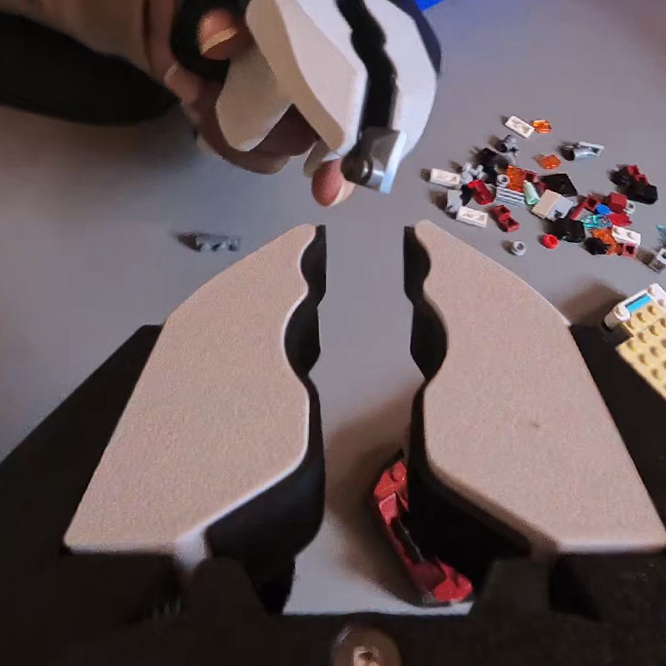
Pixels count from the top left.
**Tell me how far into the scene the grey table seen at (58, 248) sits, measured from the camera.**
About 27.4 cm

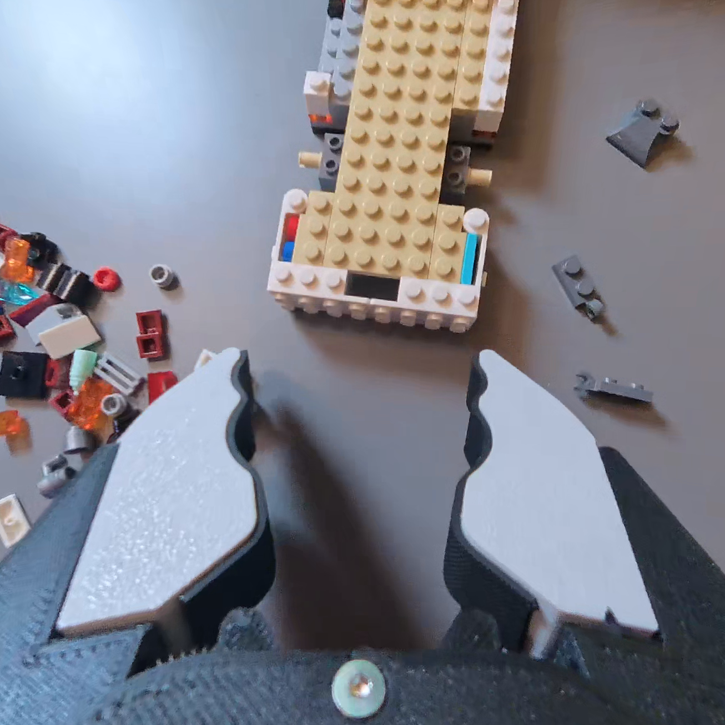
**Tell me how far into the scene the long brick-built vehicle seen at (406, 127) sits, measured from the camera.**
About 14.5 cm

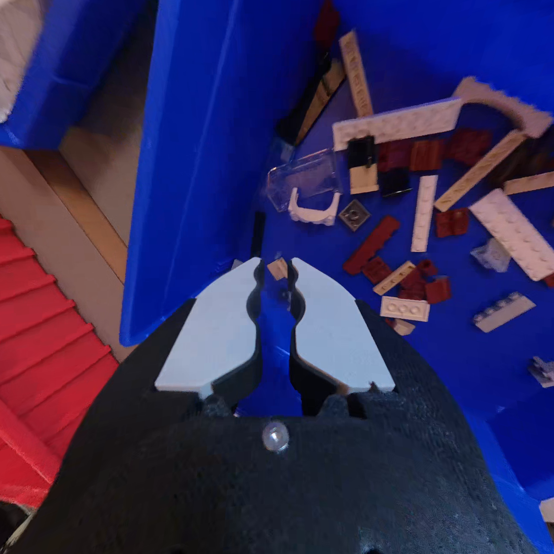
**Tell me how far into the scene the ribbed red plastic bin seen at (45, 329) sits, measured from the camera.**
About 23.1 cm

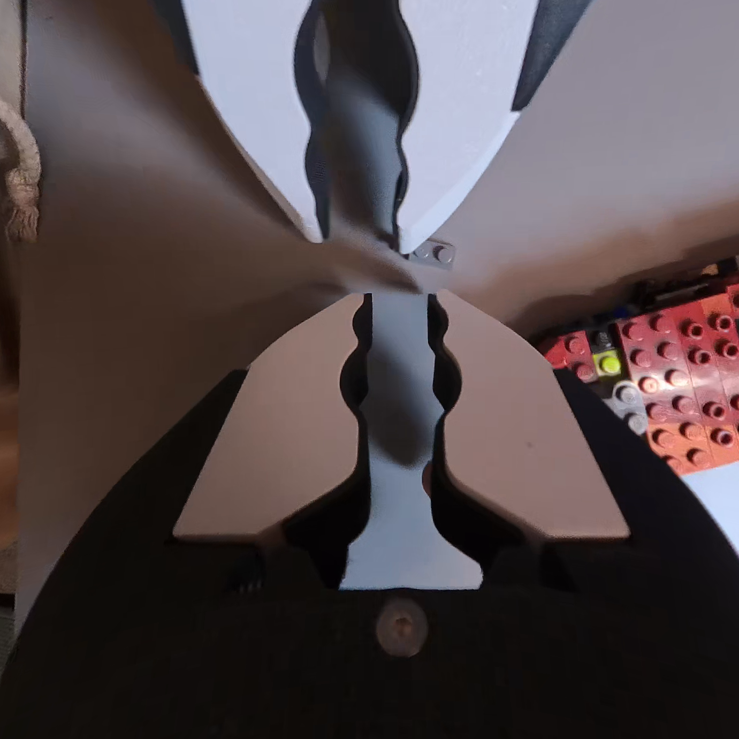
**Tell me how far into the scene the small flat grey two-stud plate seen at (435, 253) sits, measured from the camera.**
About 14.6 cm

